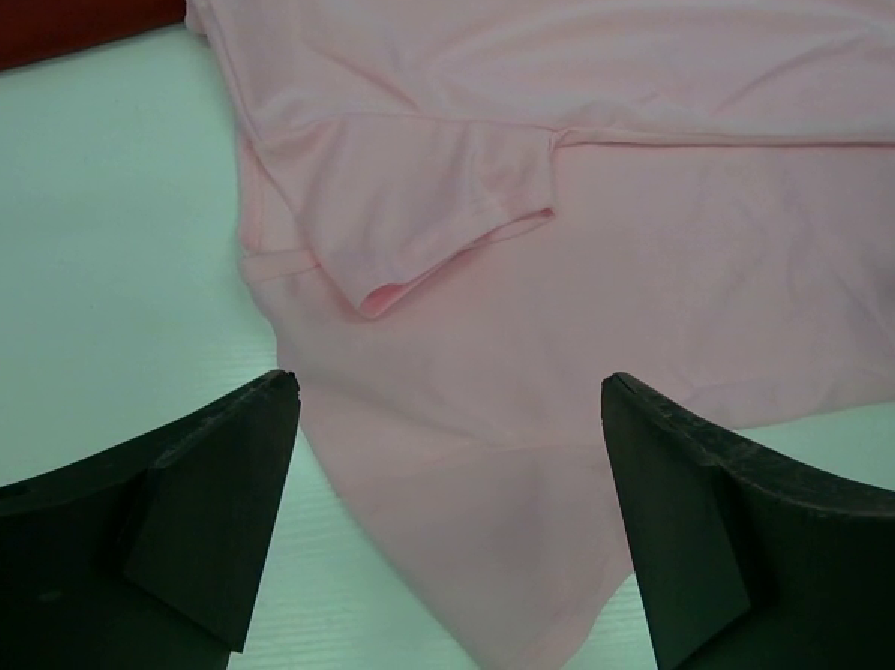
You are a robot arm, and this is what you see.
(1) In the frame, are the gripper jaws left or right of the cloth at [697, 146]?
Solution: Left
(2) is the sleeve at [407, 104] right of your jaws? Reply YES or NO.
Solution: NO
